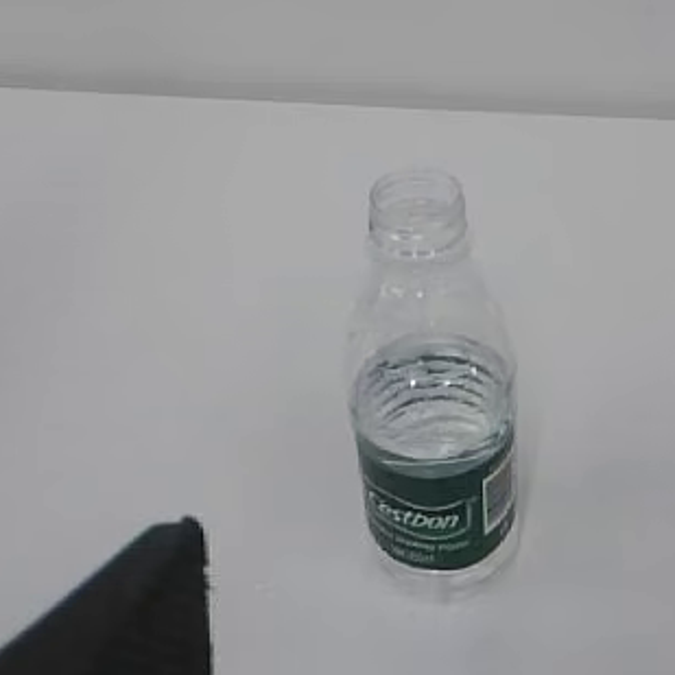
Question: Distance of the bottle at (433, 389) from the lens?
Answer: approximately 35.1 centimeters

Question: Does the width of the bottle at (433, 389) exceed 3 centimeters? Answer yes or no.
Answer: yes

